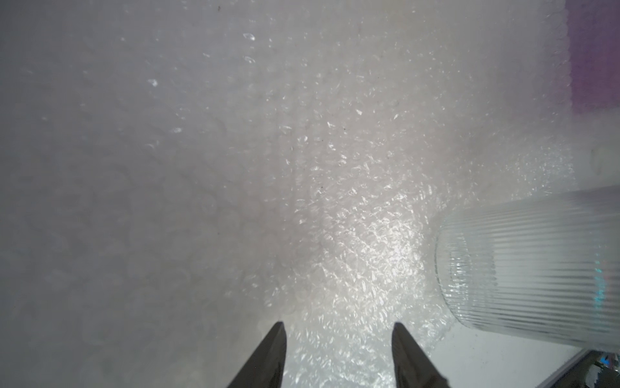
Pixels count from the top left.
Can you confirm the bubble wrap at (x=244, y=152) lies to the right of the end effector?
no
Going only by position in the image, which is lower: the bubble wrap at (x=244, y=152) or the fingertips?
the fingertips
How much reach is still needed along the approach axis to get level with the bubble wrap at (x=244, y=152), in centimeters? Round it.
5 cm
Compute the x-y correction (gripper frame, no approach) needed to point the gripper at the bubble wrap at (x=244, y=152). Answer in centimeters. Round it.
4 cm to the left, 6 cm up
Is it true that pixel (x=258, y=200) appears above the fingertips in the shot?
yes
